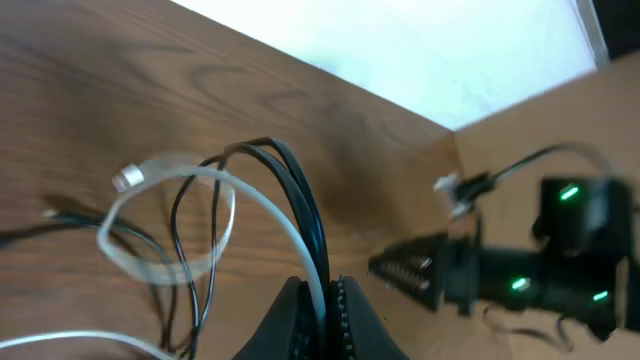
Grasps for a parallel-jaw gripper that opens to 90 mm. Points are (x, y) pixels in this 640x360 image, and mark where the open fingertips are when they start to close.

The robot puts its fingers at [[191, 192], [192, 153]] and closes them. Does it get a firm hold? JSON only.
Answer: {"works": true}

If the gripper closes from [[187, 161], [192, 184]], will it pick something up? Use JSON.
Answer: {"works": true}

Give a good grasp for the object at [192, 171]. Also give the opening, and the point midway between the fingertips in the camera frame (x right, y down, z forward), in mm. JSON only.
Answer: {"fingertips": [[187, 158], [189, 186]], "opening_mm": 32, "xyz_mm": [-148, -9, 359]}

